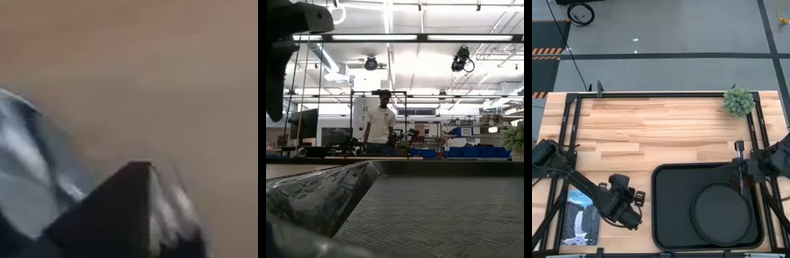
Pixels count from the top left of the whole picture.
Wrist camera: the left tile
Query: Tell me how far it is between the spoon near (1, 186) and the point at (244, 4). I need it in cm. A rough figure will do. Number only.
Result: 9
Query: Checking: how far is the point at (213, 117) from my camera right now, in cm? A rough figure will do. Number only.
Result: 18
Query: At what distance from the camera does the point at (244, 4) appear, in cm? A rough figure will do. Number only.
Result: 18
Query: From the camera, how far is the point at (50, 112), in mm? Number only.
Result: 179
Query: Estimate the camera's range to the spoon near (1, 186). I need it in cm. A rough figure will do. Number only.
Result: 17
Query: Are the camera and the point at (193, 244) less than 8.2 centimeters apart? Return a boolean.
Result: False
